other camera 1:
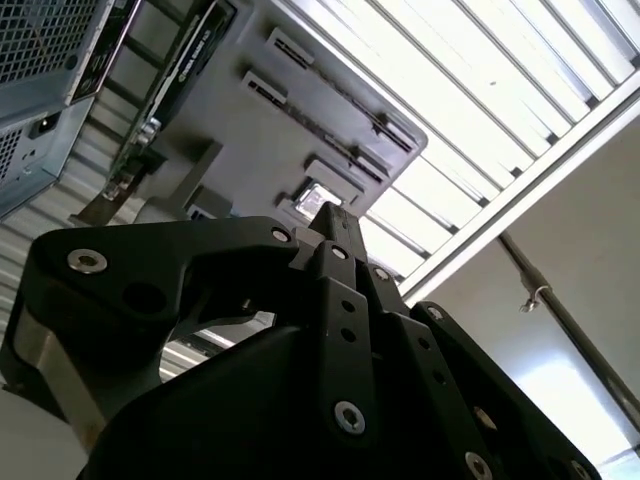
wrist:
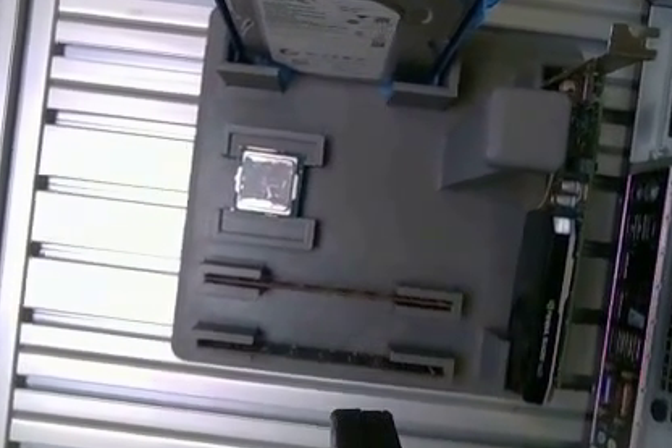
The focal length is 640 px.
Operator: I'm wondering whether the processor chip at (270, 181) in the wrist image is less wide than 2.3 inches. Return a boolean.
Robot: true
